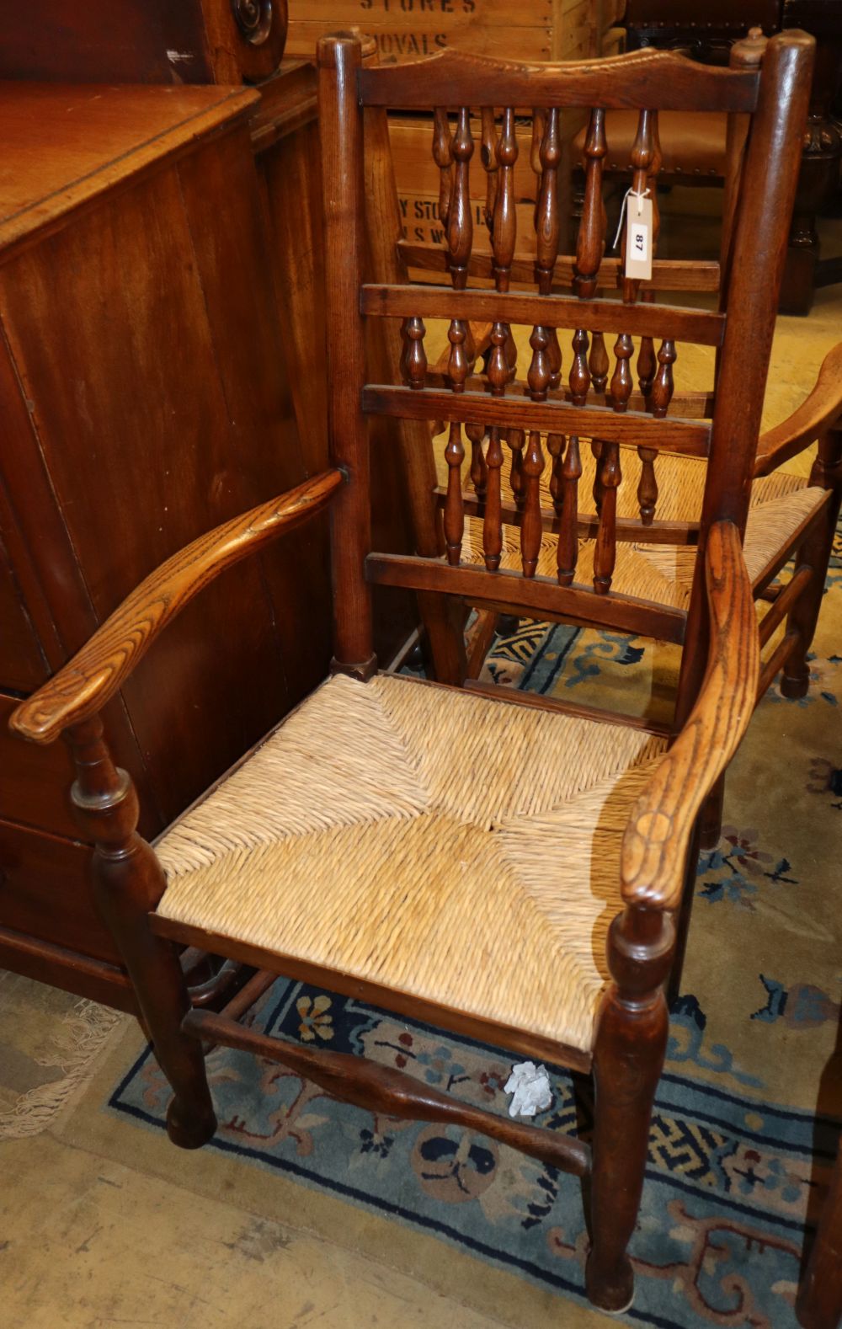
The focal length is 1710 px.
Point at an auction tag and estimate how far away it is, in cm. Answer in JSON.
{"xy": [639, 238], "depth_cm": 164.3}
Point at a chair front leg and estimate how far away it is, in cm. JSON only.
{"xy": [135, 931], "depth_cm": 168.7}
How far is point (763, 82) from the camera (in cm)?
152.5
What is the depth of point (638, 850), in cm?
137.9
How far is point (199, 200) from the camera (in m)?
1.771
